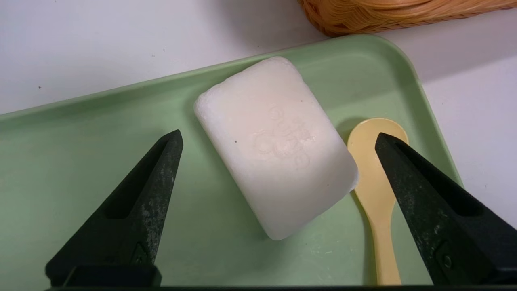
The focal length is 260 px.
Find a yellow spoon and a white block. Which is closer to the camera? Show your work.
Yellow spoon: at (374, 192), depth ≈ 15.7 cm
White block: at (279, 144), depth ≈ 13.3 cm
Compare the depths: 13.3 < 15.7
Closer: white block
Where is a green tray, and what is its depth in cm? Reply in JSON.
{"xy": [76, 140], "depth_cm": 14.5}
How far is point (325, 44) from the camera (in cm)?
16.7
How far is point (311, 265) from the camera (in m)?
0.151
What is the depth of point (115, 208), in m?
0.076
